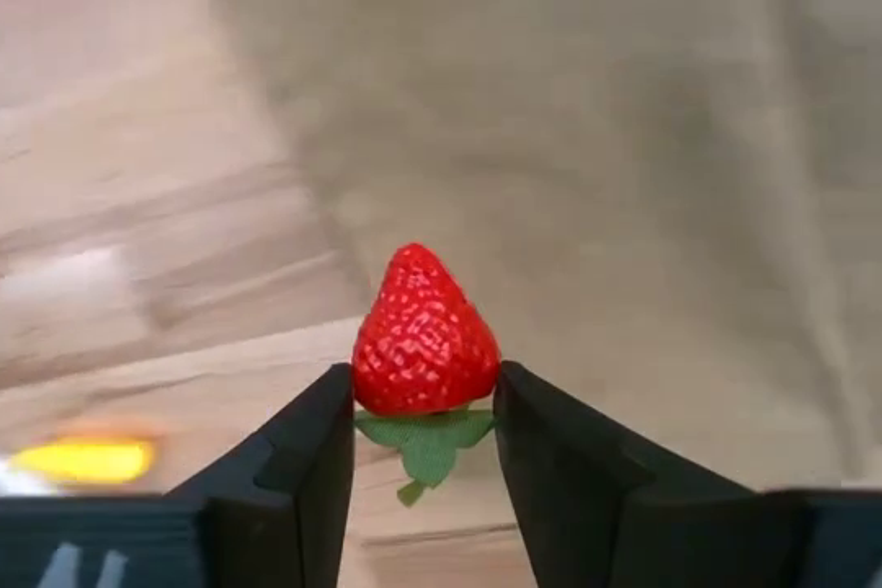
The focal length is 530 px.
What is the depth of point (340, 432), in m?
0.082
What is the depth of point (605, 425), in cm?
7.5
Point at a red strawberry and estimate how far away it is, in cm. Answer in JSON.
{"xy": [427, 345], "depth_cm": 9.9}
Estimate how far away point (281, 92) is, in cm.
14.7
